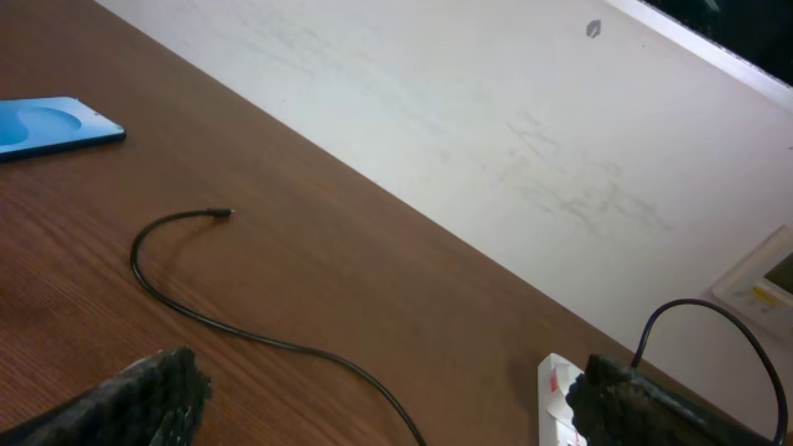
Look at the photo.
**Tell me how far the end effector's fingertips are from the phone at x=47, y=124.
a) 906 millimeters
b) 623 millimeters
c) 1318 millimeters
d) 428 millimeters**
d

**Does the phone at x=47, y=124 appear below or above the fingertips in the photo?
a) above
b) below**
a

